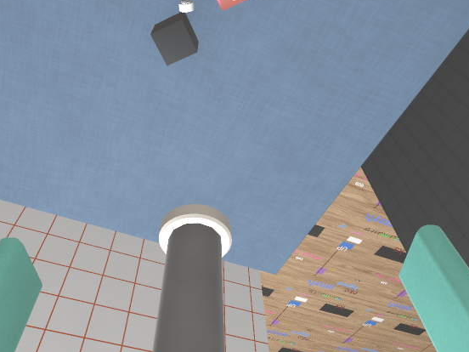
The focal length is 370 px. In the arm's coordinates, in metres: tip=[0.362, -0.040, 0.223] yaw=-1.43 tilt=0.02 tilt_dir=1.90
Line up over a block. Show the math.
Block: at (175, 38)
Where the gripper would land: (216, 7)
Offset right in the image ≈ -0.033 m
Offset up in the image ≈ -0.015 m
Image right, in the arm's axes = (cos(yaw), sin(yaw)) = (cos(-1.43), sin(-1.43)) = (0.140, -0.990)
Image up, in the arm's axes = (-sin(yaw), cos(yaw)) = (0.990, 0.140)
Move = offset right * image right + offset up * image up = -0.033 * (0.140, -0.990) + (-0.015) * (0.990, 0.140) = (-0.019, 0.031) m
Goal = tip + move = (0.362, -0.040) + (-0.019, 0.031) = (0.343, -0.009) m
Length of the move = sqrt((-0.019)^2 + 0.031^2) = 0.036 m
Lined up already (within 0.02 m)? 0.036 >= 0.02, so no
